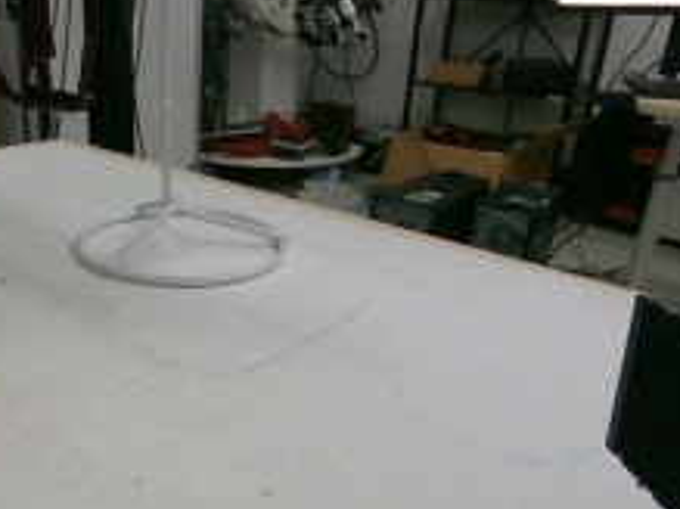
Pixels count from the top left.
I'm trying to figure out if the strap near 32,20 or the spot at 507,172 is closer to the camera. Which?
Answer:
strap near 32,20
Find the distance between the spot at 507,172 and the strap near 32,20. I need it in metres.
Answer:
2.4
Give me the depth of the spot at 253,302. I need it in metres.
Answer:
0.4
